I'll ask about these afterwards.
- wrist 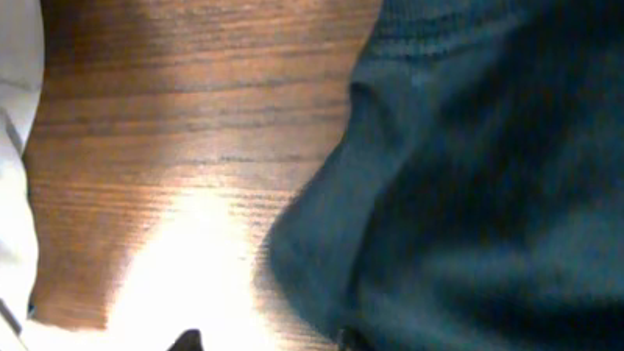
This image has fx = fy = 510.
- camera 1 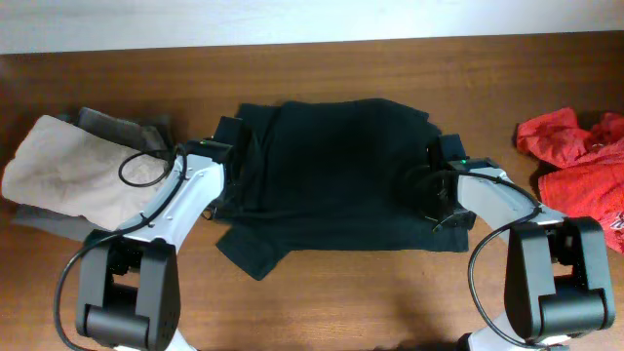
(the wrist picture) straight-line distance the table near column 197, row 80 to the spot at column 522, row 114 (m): 0.083
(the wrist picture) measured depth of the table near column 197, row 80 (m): 0.139
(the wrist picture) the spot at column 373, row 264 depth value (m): 0.139
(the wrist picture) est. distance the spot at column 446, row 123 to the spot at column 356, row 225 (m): 0.036
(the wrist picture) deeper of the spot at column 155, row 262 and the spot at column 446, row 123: spot at column 155, row 262
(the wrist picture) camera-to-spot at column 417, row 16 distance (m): 0.117
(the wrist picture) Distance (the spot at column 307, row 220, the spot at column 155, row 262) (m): 0.057
